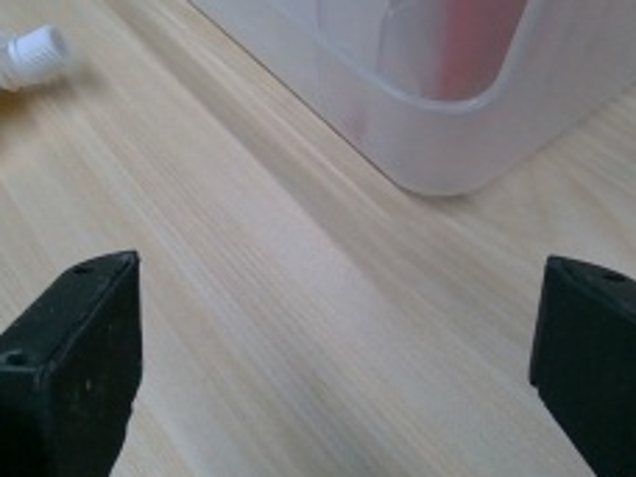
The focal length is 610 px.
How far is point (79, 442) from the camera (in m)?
0.073
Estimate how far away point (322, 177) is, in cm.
21.5
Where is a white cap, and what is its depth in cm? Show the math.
Location: (34, 51)
Edge pixels: (4, 69), (66, 45)
Apparent span = sqrt((66 - 4)^2 + (69 - 45)^2) = 66 px
Actual span: about 2.7 cm
Distance = focal length * actual span / apparent span = 610 * 2.7 / 66 = 25.0 cm
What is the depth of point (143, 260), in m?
0.204
